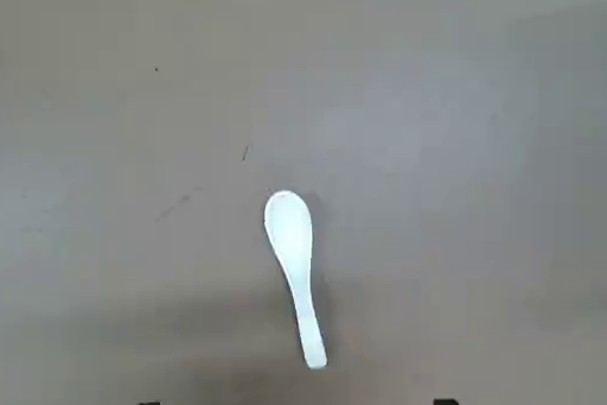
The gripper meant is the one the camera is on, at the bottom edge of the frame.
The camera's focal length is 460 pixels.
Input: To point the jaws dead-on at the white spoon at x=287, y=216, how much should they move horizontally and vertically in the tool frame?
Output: left: 0.9 in, up: 2.0 in
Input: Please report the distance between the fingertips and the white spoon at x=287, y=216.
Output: ~8.4 in
